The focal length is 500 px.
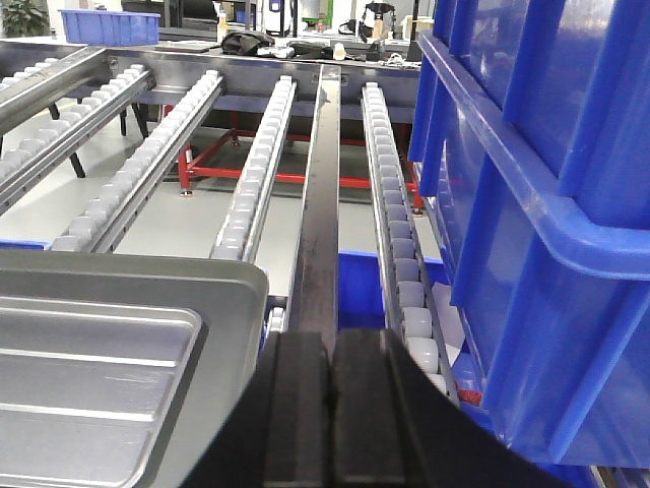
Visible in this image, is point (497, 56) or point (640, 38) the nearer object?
point (640, 38)

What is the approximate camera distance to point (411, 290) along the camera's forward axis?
460 mm

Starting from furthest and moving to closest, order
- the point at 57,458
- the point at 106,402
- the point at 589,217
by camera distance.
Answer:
the point at 106,402 → the point at 57,458 → the point at 589,217

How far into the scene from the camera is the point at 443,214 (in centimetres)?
51.7

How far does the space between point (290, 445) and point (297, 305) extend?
28.9 cm

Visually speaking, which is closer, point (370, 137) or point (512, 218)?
point (512, 218)

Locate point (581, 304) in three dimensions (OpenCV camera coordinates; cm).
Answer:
(12.0, 3.6, 23.6)

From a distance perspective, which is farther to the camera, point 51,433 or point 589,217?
point 51,433

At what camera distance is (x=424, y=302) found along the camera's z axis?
1.501 feet

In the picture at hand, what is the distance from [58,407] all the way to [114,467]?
6.2 cm

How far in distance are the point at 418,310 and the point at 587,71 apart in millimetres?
250

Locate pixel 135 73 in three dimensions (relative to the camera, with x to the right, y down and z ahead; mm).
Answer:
(-355, -290, 952)

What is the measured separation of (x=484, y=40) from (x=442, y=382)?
26.9cm

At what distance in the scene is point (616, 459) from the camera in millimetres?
285

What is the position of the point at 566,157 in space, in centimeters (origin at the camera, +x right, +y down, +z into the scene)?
(10.9, -3.2, 22.8)

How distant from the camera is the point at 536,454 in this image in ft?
0.939

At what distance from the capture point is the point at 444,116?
0.521 metres

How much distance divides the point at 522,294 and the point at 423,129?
38.9cm

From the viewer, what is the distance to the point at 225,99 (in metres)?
1.001

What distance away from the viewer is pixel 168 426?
0.306m

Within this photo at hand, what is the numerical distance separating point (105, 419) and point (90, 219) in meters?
0.269

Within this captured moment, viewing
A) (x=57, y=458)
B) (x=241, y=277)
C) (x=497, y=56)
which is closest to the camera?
(x=57, y=458)

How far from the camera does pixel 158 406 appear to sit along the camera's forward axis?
31.9 centimetres
